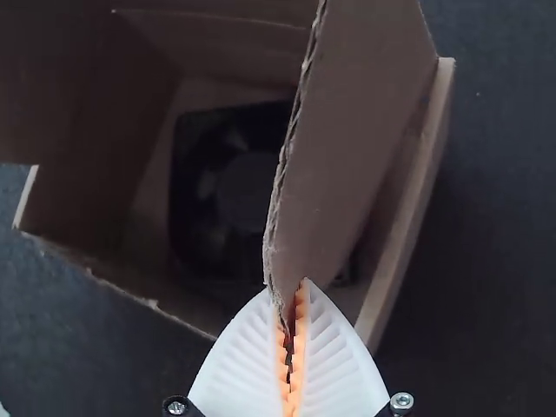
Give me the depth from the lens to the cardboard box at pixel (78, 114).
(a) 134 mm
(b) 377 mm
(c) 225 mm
(c)
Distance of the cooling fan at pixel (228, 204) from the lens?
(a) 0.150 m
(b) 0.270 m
(b)
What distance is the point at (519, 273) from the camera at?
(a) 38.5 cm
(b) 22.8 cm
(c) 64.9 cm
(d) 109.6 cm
(b)
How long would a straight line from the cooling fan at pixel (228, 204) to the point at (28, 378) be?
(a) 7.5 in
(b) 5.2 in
(a)
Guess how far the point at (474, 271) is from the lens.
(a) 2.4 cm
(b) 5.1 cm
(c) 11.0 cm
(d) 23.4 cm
(d)
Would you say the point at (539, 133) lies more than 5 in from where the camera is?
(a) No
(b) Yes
(b)
